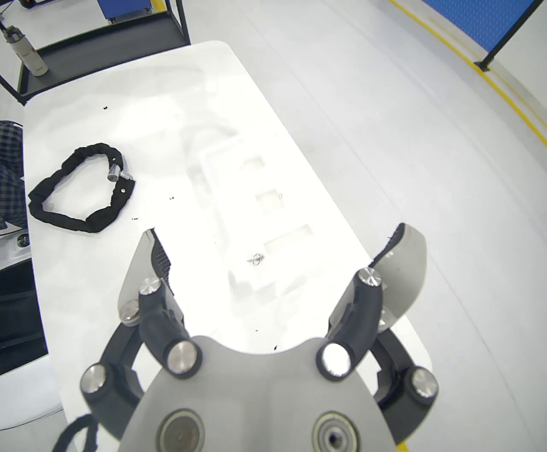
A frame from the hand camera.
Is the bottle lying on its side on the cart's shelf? No, the bottle is standing upright.
What depth would a depth sensor at the camera report for the surface at (145, 185) in centimetres? 42.6 cm.
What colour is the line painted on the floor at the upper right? The line is yellow.
Is the gap between the camera and the black cart seen at (106, 31) smaller than 70 cm? Nope.
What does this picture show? A robot gripper is held over a white table with a black fabric-covered chain lock and a pale tray-like object on it, next to a dark cart holding a bottle.
Which lies at a shorter distance from the camera: the point seen at (256, 259) or the surface at (416, 112)? The point seen at (256, 259).
